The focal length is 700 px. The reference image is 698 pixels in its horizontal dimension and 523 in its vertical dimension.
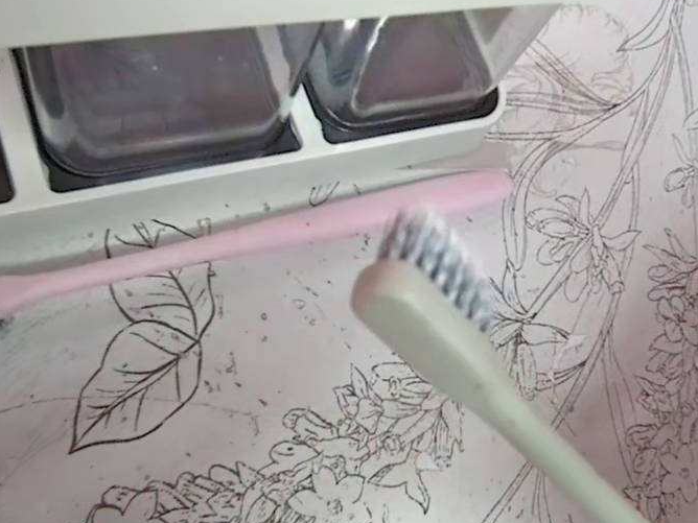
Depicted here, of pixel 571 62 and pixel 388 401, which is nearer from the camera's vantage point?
pixel 388 401

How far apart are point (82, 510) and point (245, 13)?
0.12 meters

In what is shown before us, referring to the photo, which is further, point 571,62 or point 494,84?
point 571,62

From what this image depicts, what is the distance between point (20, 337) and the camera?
19.7 centimetres

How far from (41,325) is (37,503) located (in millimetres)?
42

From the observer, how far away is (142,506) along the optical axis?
0.19 meters

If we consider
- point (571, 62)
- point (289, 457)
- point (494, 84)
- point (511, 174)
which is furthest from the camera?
point (571, 62)

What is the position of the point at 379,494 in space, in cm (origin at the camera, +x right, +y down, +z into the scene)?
(1.0, 6.4, 20.6)

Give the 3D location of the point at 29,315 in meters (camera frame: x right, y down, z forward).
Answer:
(-0.080, 0.014, 0.199)

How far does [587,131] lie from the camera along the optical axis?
281mm

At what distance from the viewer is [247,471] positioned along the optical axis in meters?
0.20

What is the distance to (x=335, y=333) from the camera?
0.723 ft

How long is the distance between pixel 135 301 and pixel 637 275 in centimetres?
17.9

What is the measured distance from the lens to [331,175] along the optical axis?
237 millimetres

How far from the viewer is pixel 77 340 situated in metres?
0.20

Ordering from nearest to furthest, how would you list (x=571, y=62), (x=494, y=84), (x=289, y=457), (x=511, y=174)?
(x=289, y=457)
(x=494, y=84)
(x=511, y=174)
(x=571, y=62)

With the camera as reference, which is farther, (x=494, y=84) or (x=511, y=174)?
(x=511, y=174)

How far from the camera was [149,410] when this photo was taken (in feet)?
0.65

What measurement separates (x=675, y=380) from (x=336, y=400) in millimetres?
132

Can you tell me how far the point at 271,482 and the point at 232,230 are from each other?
7.1 cm

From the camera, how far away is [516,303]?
9.53 inches

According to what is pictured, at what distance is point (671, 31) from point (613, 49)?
0.138ft

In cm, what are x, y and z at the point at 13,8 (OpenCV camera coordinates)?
(-5.2, -3.7, 12.4)
